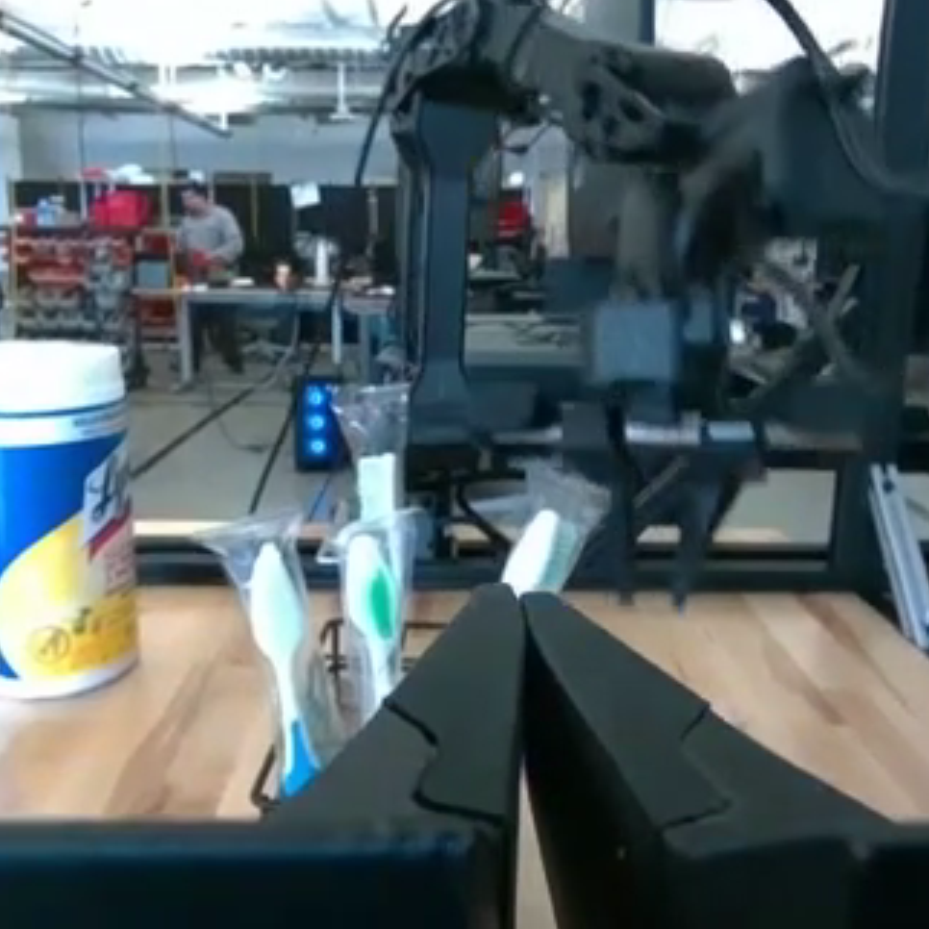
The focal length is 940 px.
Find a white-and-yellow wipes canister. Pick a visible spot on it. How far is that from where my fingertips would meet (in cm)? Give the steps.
Where the fingertips would meet: pixel (519, 632), depth ~ 11.0 cm
White-and-yellow wipes canister: pixel (30, 393), depth ~ 51.2 cm
Forward = object depth - fingertip depth = 51.2 - 11.0 = 40.2 cm
Right of the fingertips ~ -23.1 cm
Down from the fingertips ~ -6.0 cm
Distance = sqrt(forward**2 + right**2 + down**2) = sqrt(40.2**2 + (-23.1)**2 + (-6.0)**2) = 46.8 cm
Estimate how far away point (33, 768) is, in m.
0.474
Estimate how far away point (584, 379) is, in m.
0.432
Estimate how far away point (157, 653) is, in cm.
60.5
